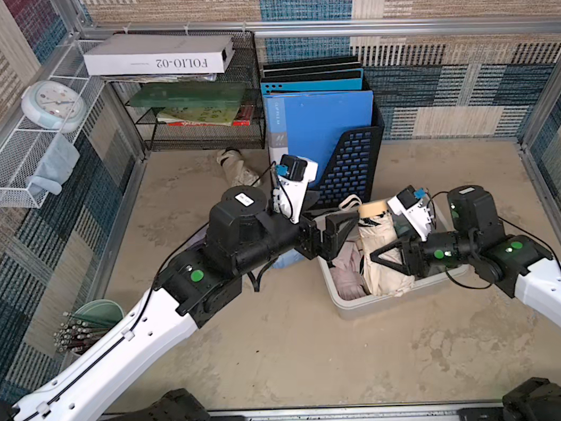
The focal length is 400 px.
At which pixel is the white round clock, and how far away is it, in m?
(57, 107), 0.766 m
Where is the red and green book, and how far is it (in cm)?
(242, 116), 103.9 cm
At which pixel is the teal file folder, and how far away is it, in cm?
(351, 79), 96.3 cm
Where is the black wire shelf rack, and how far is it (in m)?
(225, 110), 1.040 m
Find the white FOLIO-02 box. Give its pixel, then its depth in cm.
(202, 55), 80.5 cm
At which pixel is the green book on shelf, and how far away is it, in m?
(159, 95), 0.994 m
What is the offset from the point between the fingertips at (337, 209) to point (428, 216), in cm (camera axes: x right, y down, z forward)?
15.8, 1.5, 3.0
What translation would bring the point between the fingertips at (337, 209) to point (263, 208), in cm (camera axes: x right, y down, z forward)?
-9.9, -1.2, -17.1
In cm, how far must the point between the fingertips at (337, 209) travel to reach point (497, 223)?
24.7
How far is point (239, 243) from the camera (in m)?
0.508
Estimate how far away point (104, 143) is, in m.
1.077
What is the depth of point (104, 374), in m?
0.420
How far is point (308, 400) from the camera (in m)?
0.795
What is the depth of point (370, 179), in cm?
101.9
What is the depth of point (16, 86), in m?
0.771
